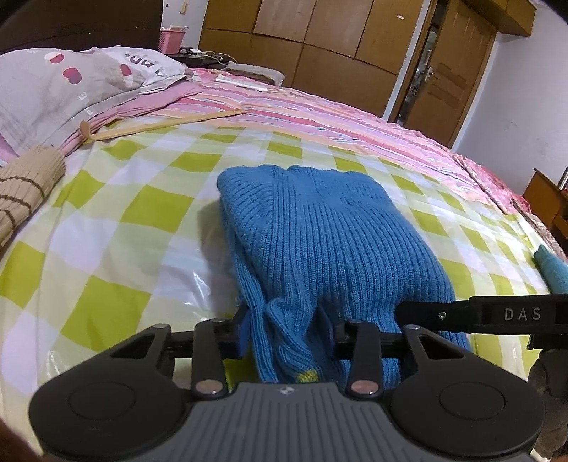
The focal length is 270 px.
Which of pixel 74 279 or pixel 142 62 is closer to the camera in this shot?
pixel 74 279

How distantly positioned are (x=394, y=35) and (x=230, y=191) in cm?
233.2

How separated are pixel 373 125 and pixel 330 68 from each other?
1.382 meters

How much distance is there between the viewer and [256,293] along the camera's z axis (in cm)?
15.2

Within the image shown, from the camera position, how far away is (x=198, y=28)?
1.481 meters

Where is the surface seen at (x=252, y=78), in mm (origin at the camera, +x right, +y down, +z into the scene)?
(-169, -837, 1114)

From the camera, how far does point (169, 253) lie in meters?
0.192

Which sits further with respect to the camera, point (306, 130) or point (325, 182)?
point (306, 130)

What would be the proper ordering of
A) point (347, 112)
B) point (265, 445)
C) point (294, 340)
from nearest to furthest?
point (265, 445) < point (294, 340) < point (347, 112)

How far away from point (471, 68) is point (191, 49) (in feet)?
9.183

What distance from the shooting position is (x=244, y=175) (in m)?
0.213

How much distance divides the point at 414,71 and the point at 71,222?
119.17 inches

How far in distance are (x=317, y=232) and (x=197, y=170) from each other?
18.5 cm

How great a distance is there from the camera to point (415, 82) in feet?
6.955

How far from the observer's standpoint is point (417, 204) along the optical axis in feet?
1.270

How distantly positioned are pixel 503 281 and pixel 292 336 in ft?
1.168

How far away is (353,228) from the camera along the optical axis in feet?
0.595

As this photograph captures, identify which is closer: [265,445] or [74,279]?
[265,445]

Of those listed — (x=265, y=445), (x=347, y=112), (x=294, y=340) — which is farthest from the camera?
(x=347, y=112)

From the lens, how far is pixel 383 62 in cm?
169.1

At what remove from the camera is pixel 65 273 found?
0.149 m

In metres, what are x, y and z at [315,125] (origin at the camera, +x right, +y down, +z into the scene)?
(0.072, -0.311, 0.626)

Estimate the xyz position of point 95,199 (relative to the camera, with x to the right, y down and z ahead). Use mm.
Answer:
(-189, -47, 210)
